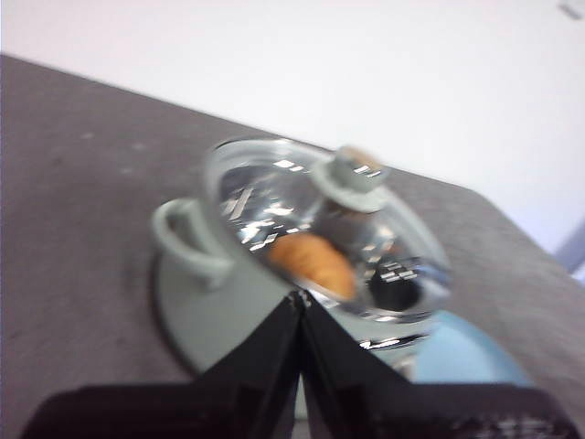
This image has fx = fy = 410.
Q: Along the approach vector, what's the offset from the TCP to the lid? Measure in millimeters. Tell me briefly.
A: 236 millimetres.
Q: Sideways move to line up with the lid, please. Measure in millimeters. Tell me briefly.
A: Probably 22 millimetres right.
